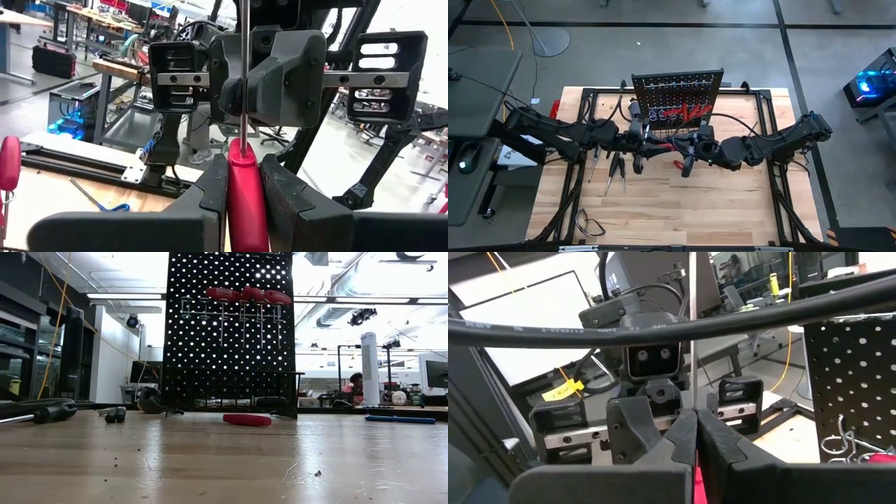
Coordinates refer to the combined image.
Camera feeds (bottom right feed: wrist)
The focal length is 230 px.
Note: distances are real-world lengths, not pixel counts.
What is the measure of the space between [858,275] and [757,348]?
11.167ft

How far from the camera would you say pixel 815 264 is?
1.738 metres

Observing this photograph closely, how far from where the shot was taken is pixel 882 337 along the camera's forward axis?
212 millimetres

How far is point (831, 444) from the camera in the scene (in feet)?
1.025

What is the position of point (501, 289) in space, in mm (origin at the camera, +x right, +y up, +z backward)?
(-2130, 1078, -2722)

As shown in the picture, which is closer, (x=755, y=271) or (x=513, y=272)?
(x=513, y=272)

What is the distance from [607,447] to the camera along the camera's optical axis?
172mm

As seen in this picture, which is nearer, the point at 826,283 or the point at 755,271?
the point at 826,283

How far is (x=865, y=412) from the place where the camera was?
0.841ft

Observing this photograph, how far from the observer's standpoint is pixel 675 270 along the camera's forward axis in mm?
1254

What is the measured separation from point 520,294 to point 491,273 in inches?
15.45

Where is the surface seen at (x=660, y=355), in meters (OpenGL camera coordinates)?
(-0.013, 0.018, -0.187)

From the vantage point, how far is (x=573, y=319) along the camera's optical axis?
2872 mm

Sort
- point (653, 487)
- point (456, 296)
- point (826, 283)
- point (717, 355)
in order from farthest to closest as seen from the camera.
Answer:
point (456, 296), point (717, 355), point (826, 283), point (653, 487)

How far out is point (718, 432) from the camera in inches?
3.04

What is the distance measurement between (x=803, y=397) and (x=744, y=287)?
214.8 centimetres

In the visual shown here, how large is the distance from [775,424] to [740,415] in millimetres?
557
